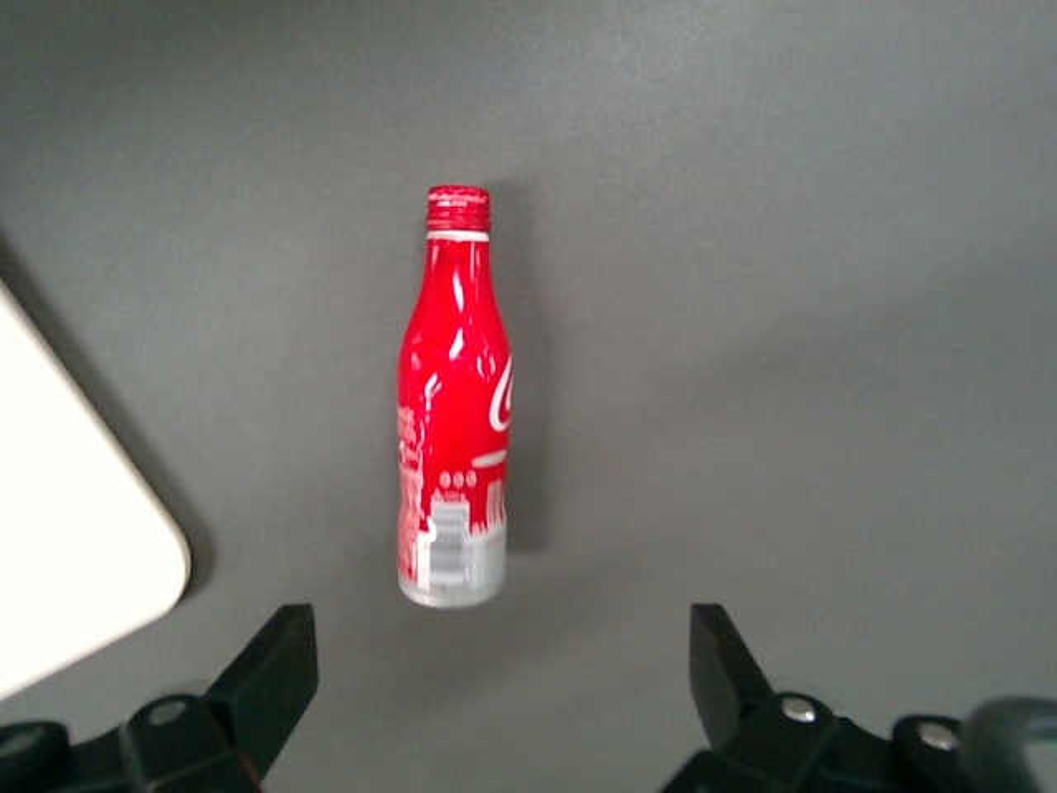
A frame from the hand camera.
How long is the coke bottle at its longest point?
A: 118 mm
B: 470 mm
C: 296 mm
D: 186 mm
D: 186 mm
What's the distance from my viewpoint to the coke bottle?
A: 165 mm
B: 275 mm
B: 275 mm
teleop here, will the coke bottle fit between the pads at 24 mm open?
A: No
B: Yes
A: No
